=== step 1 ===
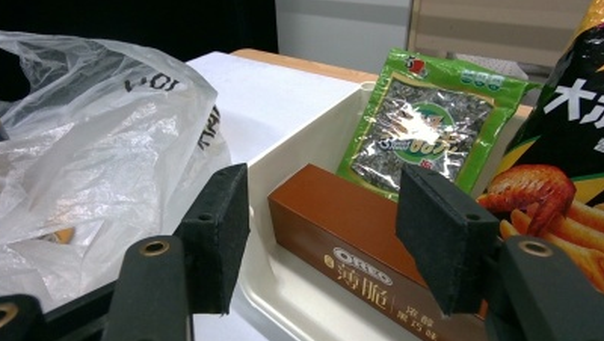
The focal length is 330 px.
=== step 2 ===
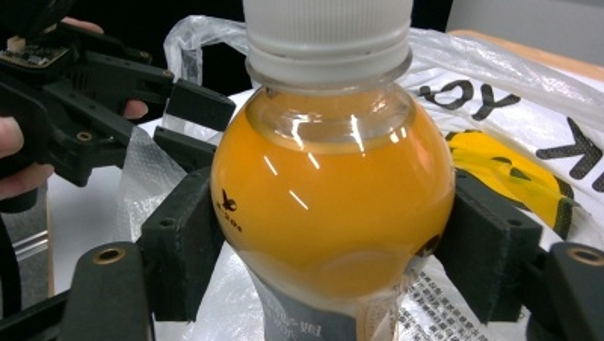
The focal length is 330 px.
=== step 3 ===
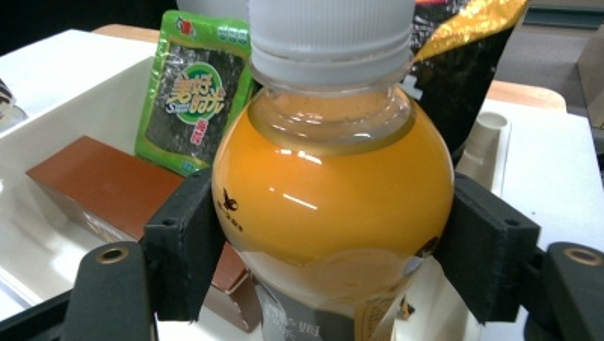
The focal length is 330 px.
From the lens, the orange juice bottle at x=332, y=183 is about 6.3cm away.
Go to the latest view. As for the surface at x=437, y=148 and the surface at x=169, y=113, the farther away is the surface at x=169, y=113.
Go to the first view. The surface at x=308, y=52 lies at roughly 169.6cm from the camera.
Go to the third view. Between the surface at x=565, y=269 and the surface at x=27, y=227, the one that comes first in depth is the surface at x=565, y=269.
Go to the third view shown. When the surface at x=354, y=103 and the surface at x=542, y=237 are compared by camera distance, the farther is the surface at x=542, y=237.
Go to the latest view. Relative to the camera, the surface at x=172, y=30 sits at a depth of 26.6cm.
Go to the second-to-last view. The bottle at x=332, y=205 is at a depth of 6.2cm.
